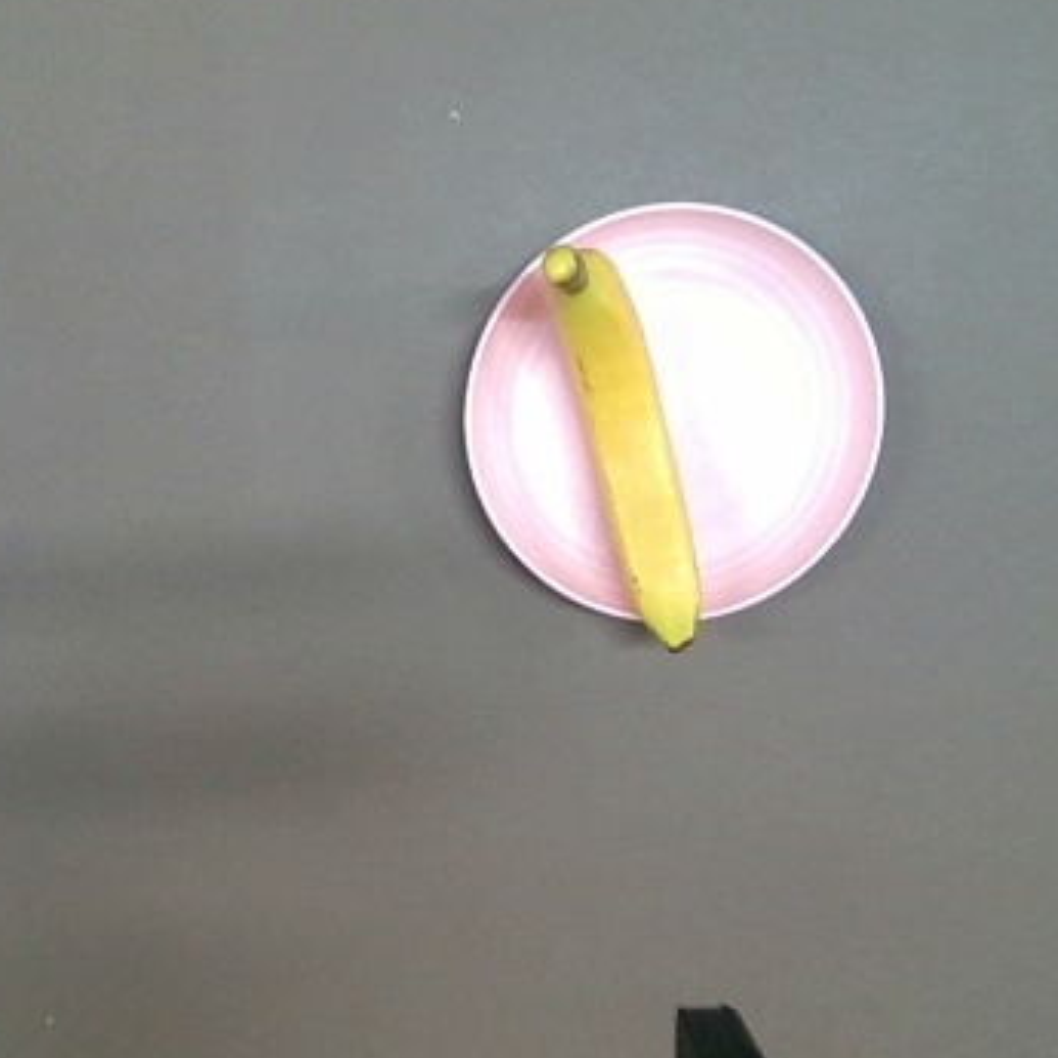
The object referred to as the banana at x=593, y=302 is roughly 19 cm long.
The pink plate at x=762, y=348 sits 57 cm from the camera.
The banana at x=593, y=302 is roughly 3 cm across.
